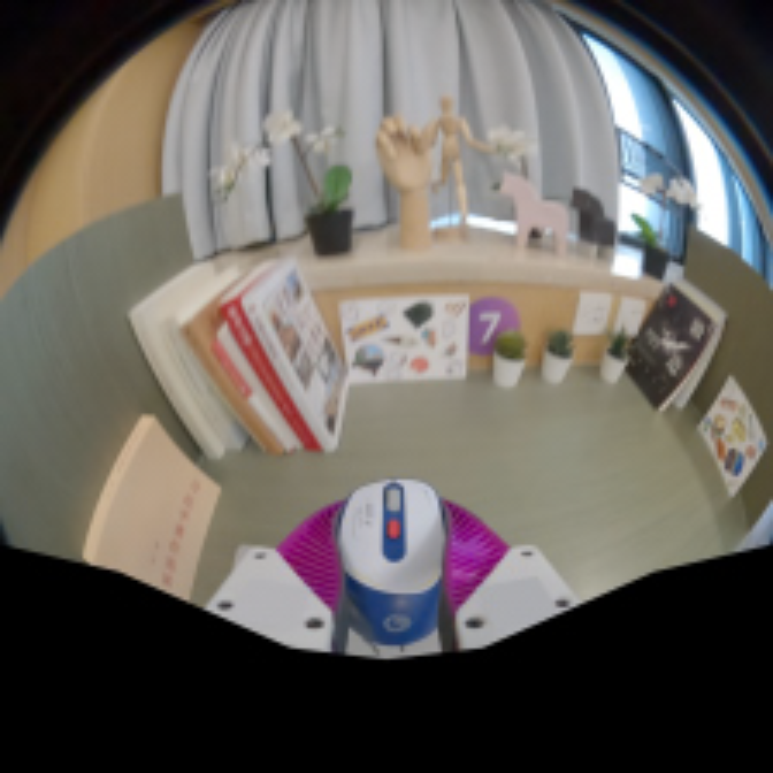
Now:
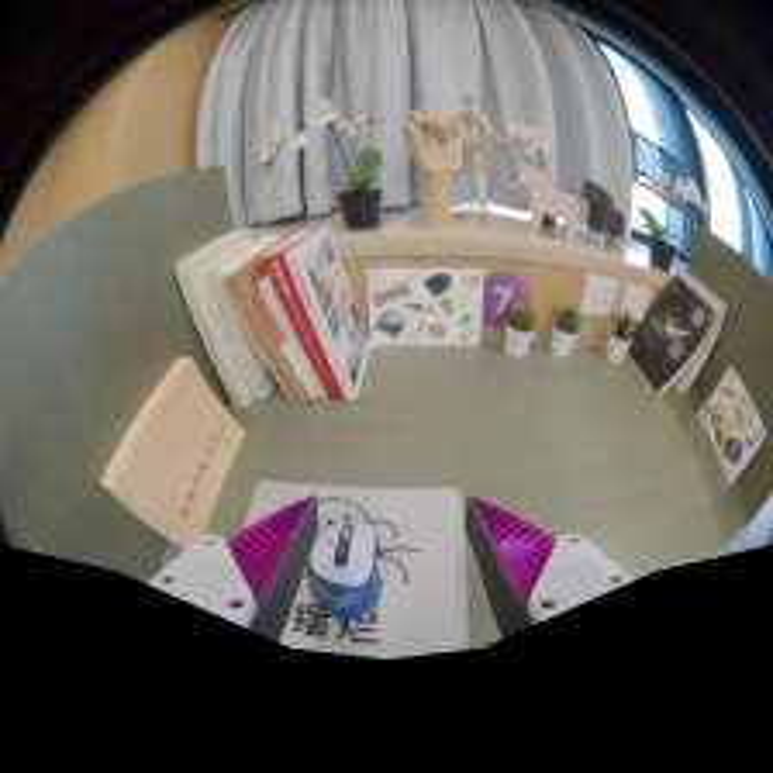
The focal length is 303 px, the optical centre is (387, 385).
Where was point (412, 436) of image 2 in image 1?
hidden
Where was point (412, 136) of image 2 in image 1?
[385, 148]
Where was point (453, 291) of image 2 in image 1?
[436, 321]
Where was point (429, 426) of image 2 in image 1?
[416, 477]
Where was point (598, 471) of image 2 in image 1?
[599, 510]
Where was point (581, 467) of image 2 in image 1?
[581, 509]
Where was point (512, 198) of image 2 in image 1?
[494, 208]
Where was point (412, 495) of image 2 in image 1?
hidden
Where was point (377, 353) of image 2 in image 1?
[357, 392]
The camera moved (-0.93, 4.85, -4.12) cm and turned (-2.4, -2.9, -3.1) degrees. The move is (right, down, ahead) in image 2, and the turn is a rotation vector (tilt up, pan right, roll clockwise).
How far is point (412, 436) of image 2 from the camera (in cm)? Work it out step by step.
Same point in image 1: hidden, so can't triangulate
Depth ≈ 41.2 cm
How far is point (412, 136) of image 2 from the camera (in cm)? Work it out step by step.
Same point in image 1: (385, 148)
Lens distortion: too large to triangulate
Depth ≈ 37.7 cm
